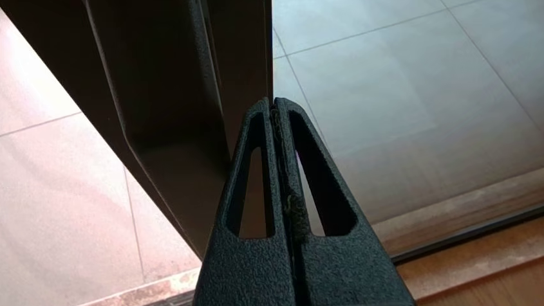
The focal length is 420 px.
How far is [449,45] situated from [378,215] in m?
0.625

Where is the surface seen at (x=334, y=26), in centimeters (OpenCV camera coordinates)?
(20.9, -43.0, 139.2)

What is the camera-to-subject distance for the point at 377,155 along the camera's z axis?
4.023 ft

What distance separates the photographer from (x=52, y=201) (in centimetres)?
114.3

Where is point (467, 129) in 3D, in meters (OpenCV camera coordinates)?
(0.566, -0.071, 1.251)

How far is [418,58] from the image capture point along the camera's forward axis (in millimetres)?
1351

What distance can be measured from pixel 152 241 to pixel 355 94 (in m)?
0.740

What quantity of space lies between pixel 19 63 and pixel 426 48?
1360mm

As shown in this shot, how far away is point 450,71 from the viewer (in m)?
1.312

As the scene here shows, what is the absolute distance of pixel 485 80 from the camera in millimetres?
1293

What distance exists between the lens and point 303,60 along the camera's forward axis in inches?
52.88

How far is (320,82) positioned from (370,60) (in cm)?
18.1

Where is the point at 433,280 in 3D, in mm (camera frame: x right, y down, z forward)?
(399, 316, 1082)

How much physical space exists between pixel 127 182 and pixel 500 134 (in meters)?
1.091

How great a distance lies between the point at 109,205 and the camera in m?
1.143

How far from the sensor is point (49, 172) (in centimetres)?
117.2

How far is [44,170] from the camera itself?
3.855 feet

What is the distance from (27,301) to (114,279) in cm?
23.3
